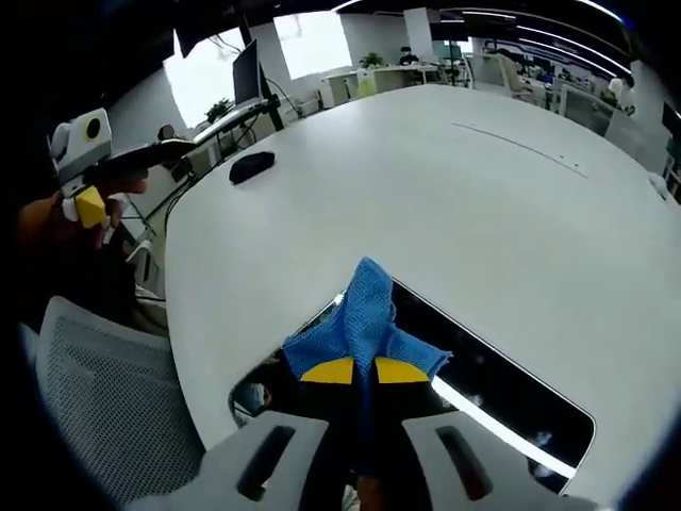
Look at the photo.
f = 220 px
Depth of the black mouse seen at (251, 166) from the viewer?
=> Roughly 380 millimeters.
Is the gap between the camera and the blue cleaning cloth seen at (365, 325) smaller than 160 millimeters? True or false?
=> true
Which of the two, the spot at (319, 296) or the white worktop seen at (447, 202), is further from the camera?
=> The white worktop seen at (447, 202) is more distant.
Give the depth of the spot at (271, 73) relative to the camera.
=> 3105 millimeters, roughly.
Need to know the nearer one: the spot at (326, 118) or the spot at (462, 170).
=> Should be the spot at (462, 170).
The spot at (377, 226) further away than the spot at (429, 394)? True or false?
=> true
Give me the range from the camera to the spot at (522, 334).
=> About 116 millimeters from the camera.
